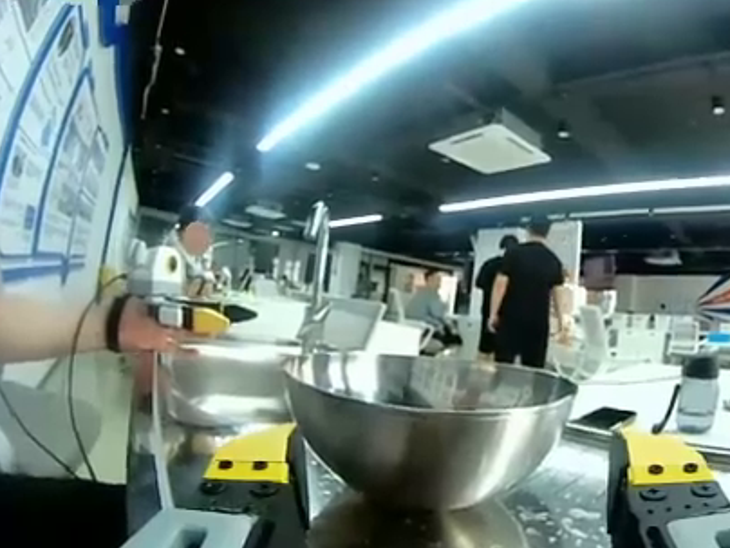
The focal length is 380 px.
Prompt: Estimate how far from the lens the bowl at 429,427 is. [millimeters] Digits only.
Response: 170

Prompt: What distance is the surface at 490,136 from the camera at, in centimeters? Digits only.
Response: 313.3

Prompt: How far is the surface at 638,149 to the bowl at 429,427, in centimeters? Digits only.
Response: 378.8

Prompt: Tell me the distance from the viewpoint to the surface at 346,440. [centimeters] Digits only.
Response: 18.9

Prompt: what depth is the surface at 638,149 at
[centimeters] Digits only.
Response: 275.3

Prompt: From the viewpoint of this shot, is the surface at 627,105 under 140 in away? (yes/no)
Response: yes

